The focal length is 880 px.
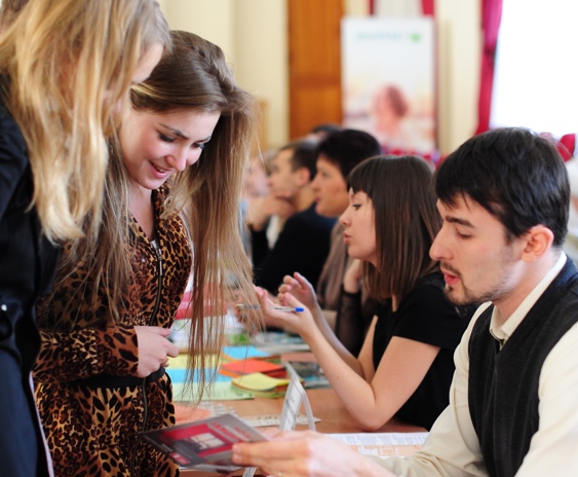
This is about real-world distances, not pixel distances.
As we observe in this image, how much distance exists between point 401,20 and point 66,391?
736cm

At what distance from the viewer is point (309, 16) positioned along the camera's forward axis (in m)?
9.76

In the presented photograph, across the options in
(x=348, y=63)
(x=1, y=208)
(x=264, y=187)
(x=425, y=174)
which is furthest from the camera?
(x=348, y=63)

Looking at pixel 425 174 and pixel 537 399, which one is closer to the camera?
pixel 537 399

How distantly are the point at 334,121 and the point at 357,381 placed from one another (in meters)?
7.69

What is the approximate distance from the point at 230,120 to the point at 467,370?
0.73 metres

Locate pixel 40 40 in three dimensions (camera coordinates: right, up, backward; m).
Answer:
(-0.33, 0.26, -1.16)

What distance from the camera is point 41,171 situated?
3.81 ft

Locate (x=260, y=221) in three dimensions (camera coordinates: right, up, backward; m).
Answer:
(-0.15, 0.09, -4.72)

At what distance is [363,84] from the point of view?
847 centimetres

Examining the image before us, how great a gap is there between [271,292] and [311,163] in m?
0.77

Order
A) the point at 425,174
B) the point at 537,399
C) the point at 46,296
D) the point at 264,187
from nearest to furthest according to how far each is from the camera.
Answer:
the point at 537,399 → the point at 46,296 → the point at 425,174 → the point at 264,187

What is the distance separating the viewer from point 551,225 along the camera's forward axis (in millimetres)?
1416

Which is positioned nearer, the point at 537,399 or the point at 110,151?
the point at 537,399

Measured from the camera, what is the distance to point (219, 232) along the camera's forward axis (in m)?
1.96

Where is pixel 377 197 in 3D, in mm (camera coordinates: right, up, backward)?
(237, 109, -2373)

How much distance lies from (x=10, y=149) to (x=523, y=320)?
828 mm

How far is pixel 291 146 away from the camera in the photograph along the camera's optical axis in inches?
171

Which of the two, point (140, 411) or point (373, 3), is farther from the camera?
point (373, 3)

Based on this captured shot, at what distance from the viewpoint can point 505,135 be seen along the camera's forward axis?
1.44 meters

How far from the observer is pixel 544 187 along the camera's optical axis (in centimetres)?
140

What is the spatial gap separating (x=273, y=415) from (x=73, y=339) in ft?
2.74

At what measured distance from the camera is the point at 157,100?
1673 millimetres
